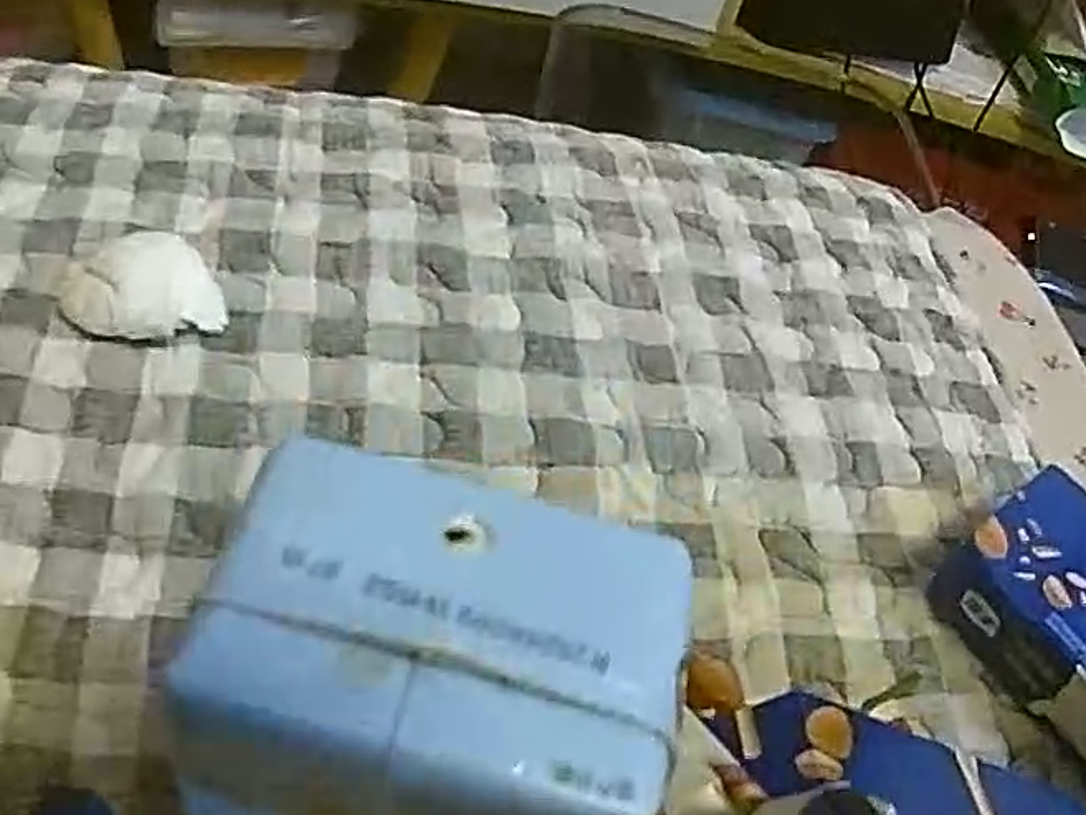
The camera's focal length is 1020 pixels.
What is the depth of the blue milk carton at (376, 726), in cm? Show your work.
Actual size: about 4.8 cm
Opposite edges: (169, 664), (656, 811)
Size in pixels = sqrt((656 - 169)^2 + (811 - 664)^2) = 509 px
Distance = focal length * actual size / size in pixels = 1020 * 4.8 / 509 = 9.6 cm
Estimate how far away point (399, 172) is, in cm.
32.8
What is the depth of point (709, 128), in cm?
79.7
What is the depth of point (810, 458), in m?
0.282
